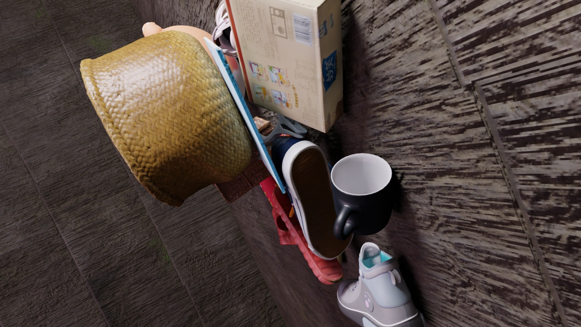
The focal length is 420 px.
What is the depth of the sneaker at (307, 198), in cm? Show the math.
Opposite edges: (288, 136), (338, 256)
Actual size across the line of sight: about 24.5 cm
Apparent size = sqrt((338 - 288)^2 + (256 - 136)^2) = 130 px
Depth = focal length * actual size / apparent size = 420 * 24.5 / 130 = 79.2 cm
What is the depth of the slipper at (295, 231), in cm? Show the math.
Opposite edges: (272, 194), (341, 279)
Actual size across the line of sight: about 23.2 cm
Apparent size = sqrt((341 - 272)^2 + (279 - 194)^2) = 109 px
Depth = focal length * actual size / apparent size = 420 * 23.2 / 109 = 89.4 cm
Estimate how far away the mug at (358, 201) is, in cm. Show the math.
Opposite edges: (362, 152), (361, 235)
Actual size across the line of sight: about 11.9 cm
Apparent size = sqrt((362 - 361)^2 + (235 - 152)^2) = 83 px
Depth = focal length * actual size / apparent size = 420 * 11.9 / 83 = 60.2 cm
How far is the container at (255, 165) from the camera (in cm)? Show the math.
Opposite edges: (271, 125), (227, 202)
Actual size across the line of sight: about 21.4 cm
Apparent size = sqrt((271 - 227)^2 + (202 - 125)^2) = 89 px
Depth = focal length * actual size / apparent size = 420 * 21.4 / 89 = 101.0 cm
